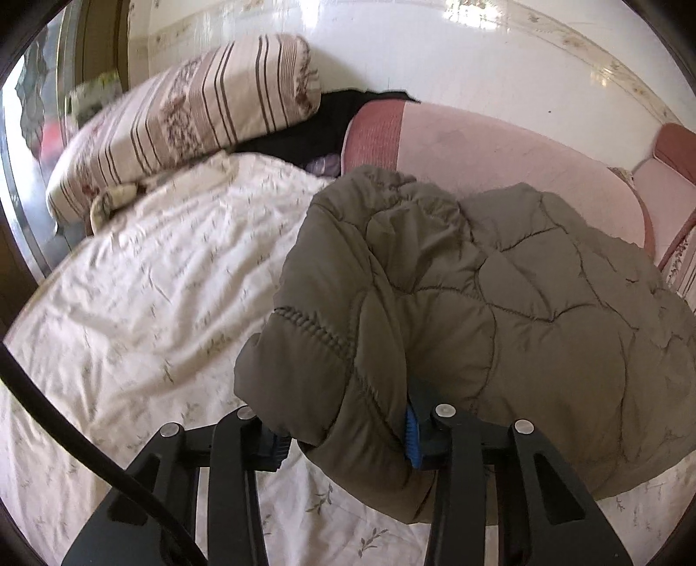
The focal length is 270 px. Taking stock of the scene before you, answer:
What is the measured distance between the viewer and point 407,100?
1.634 feet

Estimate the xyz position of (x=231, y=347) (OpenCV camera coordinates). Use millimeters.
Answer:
(-106, 52, 228)

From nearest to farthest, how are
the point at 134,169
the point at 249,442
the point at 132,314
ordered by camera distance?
1. the point at 249,442
2. the point at 132,314
3. the point at 134,169

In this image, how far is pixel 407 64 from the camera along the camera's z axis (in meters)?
0.488

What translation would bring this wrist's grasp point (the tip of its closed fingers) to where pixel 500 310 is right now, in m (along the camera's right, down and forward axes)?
(0.103, -0.022, 0.025)

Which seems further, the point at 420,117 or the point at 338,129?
the point at 338,129

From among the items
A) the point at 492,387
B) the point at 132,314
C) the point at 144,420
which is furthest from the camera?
the point at 132,314

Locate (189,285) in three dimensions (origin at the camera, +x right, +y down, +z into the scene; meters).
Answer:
(-0.189, -0.006, 0.281)

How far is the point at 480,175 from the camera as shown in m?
0.380

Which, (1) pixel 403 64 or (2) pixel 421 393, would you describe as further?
(1) pixel 403 64

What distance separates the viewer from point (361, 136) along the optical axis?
1.424ft

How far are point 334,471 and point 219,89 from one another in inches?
21.44

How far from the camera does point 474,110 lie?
526 mm

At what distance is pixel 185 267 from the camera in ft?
1.009

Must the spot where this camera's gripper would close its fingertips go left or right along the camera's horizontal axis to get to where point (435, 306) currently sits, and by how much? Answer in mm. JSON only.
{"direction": "right", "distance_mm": 54}

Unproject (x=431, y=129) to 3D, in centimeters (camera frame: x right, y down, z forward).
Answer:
(15.0, -28.5, 39.2)

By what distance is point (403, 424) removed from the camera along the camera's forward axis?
81 mm

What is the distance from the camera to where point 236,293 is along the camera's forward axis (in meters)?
0.278

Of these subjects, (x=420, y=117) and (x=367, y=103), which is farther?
(x=367, y=103)

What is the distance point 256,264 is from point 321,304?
25.5cm

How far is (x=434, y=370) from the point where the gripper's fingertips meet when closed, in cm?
4.8

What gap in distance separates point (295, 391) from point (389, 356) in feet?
0.112

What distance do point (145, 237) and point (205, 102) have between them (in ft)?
0.873

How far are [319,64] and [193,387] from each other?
0.772 m

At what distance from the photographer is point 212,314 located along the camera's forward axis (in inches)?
9.98

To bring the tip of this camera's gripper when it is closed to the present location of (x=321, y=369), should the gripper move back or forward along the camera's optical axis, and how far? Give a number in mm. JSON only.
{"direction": "back", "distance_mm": 53}
